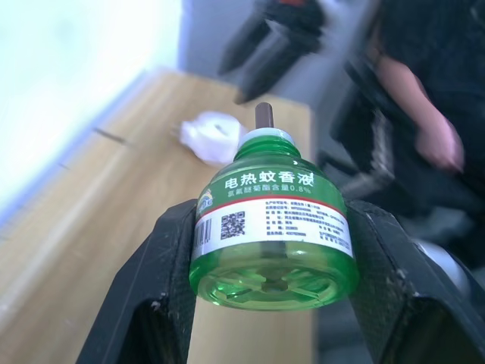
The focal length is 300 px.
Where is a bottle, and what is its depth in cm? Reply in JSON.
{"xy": [271, 250], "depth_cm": 6.2}
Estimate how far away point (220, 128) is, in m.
0.371
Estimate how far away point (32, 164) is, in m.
0.281
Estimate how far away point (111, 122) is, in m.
0.401
